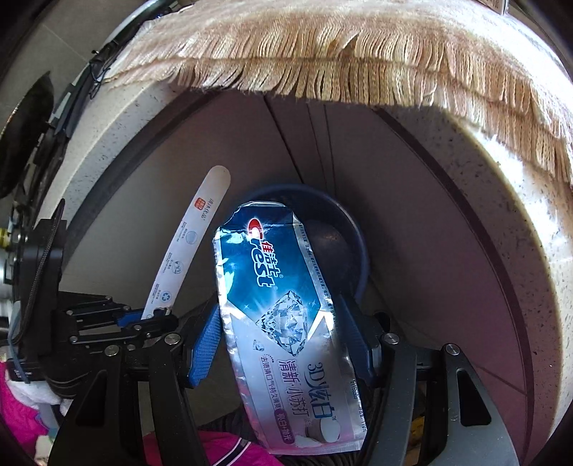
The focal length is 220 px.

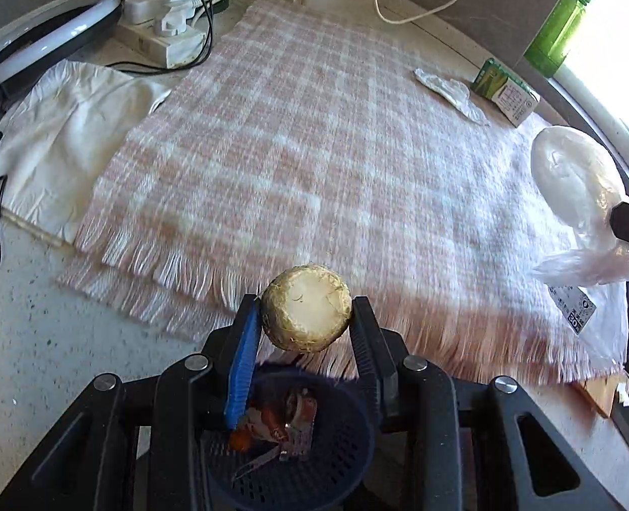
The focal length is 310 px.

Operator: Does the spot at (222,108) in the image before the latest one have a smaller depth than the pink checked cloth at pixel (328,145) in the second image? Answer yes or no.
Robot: Yes.
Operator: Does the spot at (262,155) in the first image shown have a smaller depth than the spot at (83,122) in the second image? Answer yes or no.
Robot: No.
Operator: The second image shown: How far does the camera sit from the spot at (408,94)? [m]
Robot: 0.331
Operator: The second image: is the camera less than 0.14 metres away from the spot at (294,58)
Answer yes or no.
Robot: No.
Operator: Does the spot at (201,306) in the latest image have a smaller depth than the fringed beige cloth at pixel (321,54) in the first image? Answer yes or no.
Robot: No.
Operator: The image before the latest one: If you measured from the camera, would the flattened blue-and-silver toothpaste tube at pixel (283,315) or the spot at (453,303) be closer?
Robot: flattened blue-and-silver toothpaste tube at pixel (283,315)
